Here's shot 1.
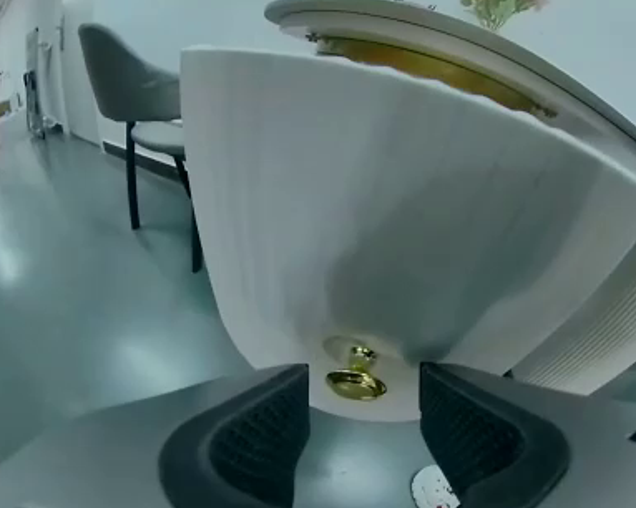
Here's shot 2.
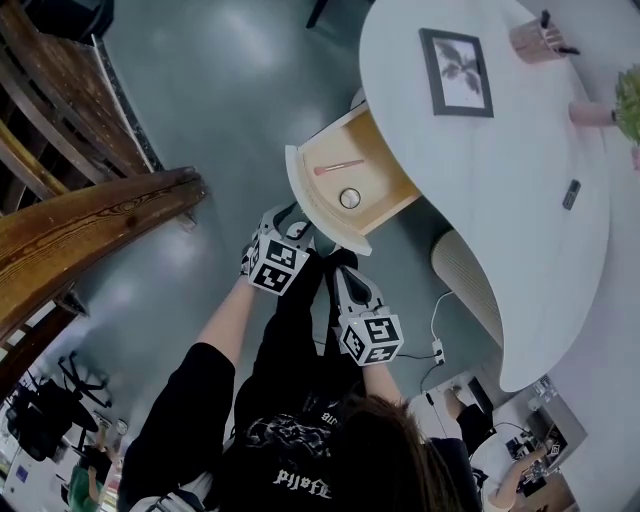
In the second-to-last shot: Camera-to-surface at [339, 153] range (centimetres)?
approx. 6.5 cm
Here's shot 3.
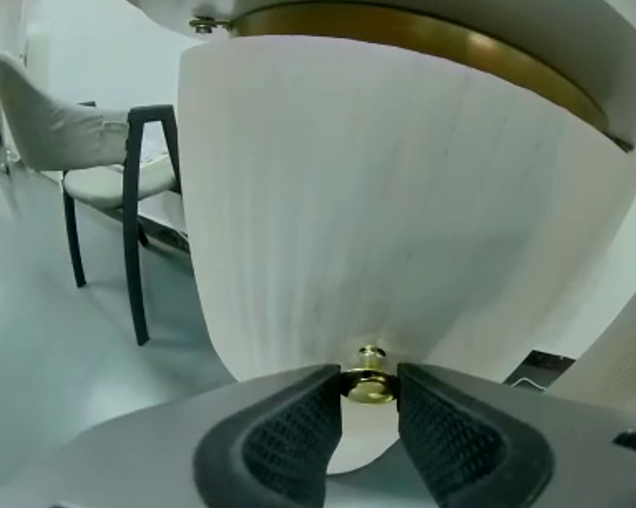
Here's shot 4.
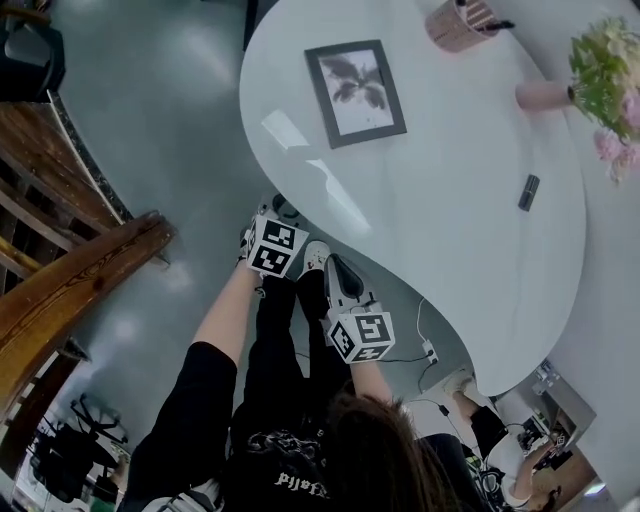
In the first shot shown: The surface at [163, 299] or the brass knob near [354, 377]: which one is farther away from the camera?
the surface at [163, 299]
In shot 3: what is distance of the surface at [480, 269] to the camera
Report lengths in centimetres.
approx. 8.6 cm
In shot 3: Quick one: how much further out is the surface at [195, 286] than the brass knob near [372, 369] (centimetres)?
approx. 85.5 cm
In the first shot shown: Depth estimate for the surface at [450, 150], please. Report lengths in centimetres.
approx. 5.4 cm
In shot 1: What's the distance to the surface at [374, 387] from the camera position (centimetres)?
approx. 10.2 cm
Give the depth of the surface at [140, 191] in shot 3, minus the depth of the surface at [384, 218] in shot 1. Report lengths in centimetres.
52.4 cm
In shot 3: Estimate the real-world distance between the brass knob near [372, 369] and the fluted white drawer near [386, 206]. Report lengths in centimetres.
approx. 7.3 cm
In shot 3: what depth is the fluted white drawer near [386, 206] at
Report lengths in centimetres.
approx. 8.6 cm
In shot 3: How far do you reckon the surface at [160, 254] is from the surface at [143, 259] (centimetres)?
approx. 7.6 cm
